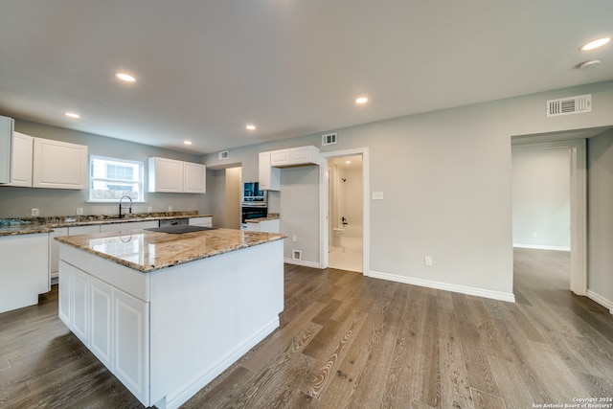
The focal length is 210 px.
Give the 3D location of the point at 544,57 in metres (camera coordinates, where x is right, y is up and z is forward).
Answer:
(2.14, 1.32, 1.92)

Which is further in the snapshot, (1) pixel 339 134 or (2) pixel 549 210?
(2) pixel 549 210

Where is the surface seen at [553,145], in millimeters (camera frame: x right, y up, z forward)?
(3553, 855, 3088)

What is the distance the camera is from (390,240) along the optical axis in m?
3.37

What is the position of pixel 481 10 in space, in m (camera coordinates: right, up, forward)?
(1.17, 1.30, 1.44)

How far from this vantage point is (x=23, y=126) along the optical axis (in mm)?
3322

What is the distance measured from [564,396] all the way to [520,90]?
2886 millimetres

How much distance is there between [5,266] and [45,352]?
1.53 m

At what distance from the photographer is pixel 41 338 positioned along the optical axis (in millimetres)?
1921

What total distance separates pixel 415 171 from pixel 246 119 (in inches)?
106

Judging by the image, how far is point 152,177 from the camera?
4.68 metres

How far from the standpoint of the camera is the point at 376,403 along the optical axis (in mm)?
1317

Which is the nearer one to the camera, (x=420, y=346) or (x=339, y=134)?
(x=420, y=346)

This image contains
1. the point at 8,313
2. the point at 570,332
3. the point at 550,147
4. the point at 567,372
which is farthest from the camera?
the point at 550,147

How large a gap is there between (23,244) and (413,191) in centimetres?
503

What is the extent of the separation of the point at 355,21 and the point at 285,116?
6.04ft

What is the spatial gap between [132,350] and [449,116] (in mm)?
4023

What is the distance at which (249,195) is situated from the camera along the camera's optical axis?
4648 millimetres

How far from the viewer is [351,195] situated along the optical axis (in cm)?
794

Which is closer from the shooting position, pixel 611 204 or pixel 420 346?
pixel 420 346

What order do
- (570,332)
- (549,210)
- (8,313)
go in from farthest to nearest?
1. (549,210)
2. (8,313)
3. (570,332)

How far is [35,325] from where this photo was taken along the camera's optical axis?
6.99ft

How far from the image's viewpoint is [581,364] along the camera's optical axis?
1.61 meters
